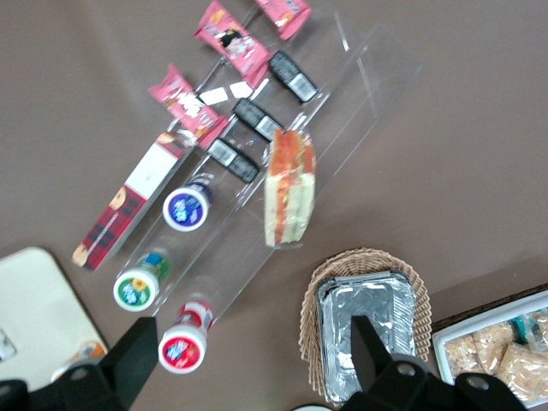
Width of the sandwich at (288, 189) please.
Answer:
5.1 cm.
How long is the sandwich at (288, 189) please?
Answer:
14.5 cm.
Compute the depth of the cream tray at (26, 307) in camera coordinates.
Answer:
61.5 cm.
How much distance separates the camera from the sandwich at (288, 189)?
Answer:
33.9 cm.
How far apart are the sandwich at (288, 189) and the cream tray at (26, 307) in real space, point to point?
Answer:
59.5 cm.
